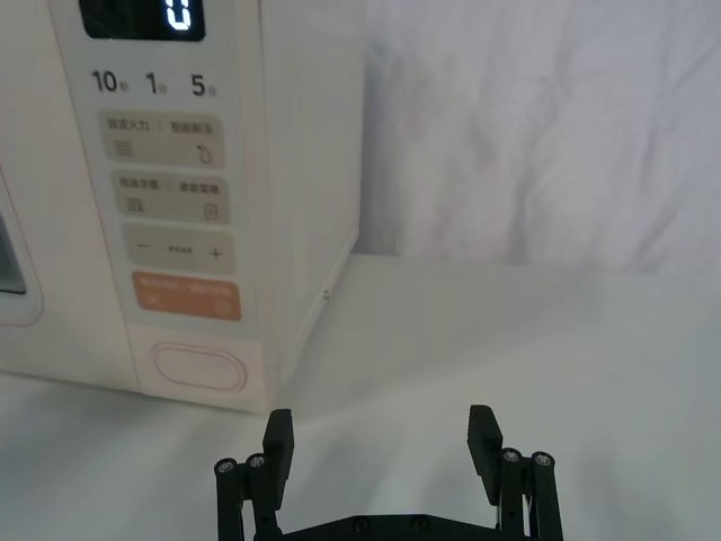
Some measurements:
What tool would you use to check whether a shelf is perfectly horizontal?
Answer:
A spirit level
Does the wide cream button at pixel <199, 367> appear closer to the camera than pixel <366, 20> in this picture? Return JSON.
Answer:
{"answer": true}
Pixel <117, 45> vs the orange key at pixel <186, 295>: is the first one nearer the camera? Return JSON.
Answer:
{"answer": true}
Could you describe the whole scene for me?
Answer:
A pale appliance that looks like a microwave stands on a white surface at the left, with a control panel of beige buttons and one orange button below a dark display. A wrinkled whitish cloth hangs behind it. Two black gripper fingers reach in from the bottom, with nothing between them.
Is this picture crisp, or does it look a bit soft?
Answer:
A bit soft and hazy
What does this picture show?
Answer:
It shows a black two-fingered gripper held open in front of a pale, microwave-like appliance on a white surface.
